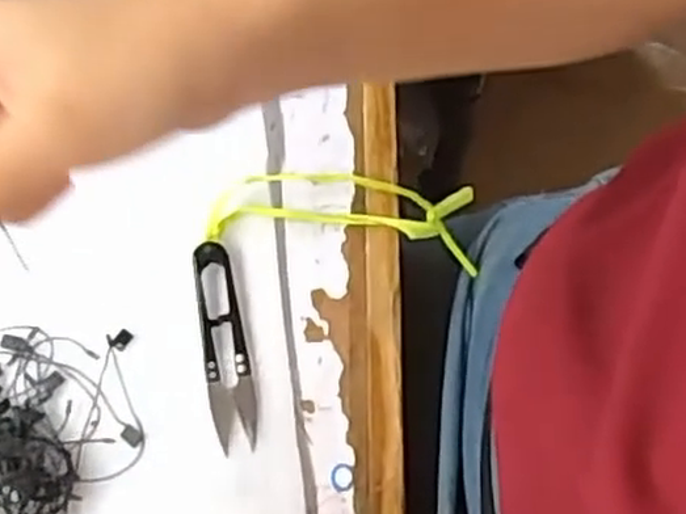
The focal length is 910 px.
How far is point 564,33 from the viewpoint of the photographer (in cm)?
35.5

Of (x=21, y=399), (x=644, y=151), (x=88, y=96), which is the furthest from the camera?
(x=21, y=399)

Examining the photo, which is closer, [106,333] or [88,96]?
[88,96]

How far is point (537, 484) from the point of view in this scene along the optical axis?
1.140 ft

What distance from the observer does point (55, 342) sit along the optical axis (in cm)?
45.4

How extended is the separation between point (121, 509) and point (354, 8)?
0.266 metres

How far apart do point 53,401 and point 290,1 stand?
266 millimetres

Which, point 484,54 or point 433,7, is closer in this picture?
point 433,7

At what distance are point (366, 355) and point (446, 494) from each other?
0.079 metres

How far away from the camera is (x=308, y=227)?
47.4 centimetres

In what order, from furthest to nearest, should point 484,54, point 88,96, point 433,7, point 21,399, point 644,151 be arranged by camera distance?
point 21,399, point 644,151, point 484,54, point 433,7, point 88,96

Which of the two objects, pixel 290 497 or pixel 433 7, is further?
pixel 290 497

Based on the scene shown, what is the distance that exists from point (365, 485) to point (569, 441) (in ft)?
0.419

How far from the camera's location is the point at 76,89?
230 millimetres

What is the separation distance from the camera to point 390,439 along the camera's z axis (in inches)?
17.28

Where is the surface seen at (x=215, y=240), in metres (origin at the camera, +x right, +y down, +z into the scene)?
(-0.066, -0.008, 0.468)

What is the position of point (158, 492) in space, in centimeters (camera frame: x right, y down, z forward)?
(-8.7, 11.1, 42.9)

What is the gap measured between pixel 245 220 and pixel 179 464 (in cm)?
12.7

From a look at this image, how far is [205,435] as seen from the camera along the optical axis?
43.6cm

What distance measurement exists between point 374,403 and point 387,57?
193 mm

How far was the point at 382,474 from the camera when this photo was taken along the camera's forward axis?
434 mm

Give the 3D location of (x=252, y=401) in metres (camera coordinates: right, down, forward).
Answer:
(-0.044, 0.070, 0.440)

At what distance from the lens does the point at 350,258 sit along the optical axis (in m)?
0.468
